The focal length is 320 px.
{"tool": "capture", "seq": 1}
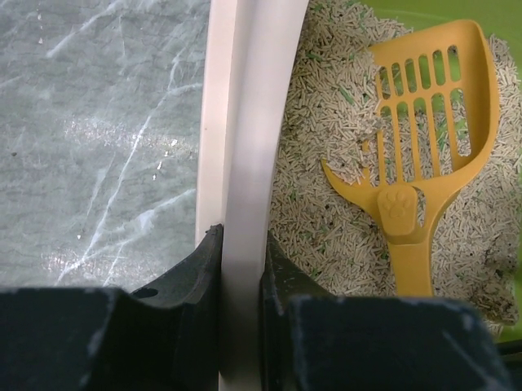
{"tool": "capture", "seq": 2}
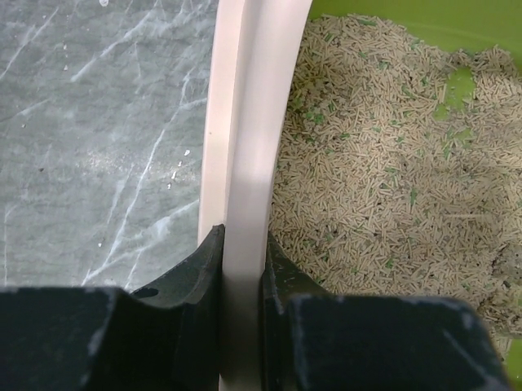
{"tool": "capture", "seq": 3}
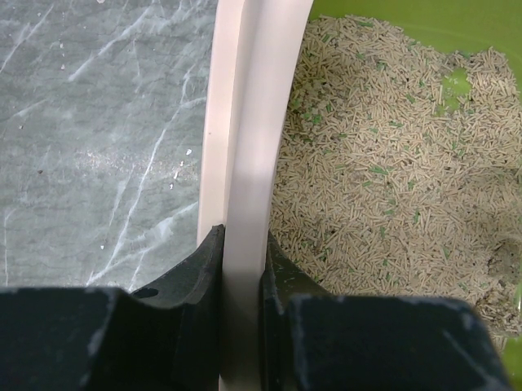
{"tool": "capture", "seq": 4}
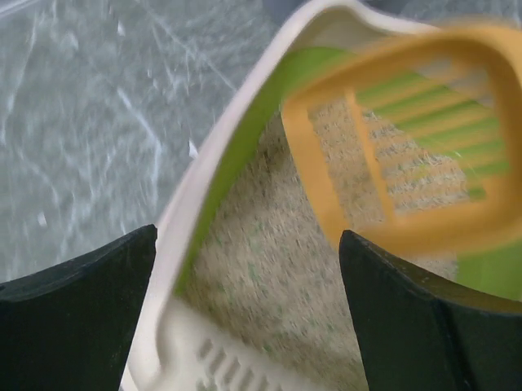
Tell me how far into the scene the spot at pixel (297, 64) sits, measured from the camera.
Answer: 29.7cm
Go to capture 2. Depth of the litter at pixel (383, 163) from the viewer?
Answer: 24.2cm
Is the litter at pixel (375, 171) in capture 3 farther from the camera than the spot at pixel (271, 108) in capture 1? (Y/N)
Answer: Y
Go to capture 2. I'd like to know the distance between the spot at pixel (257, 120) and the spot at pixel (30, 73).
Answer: 23.9cm
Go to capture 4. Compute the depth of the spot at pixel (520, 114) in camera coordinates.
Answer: 12.5cm
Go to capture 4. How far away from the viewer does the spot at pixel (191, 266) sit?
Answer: 31.1cm
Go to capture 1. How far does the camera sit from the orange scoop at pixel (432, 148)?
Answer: 23.7cm
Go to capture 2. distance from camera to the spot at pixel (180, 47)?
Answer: 24.9cm
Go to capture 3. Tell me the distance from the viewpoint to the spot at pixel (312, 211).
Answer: 23.3cm
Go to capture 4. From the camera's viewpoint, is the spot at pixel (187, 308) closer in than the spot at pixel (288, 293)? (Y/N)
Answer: Y
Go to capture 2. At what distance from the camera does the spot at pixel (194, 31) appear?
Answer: 25.1cm
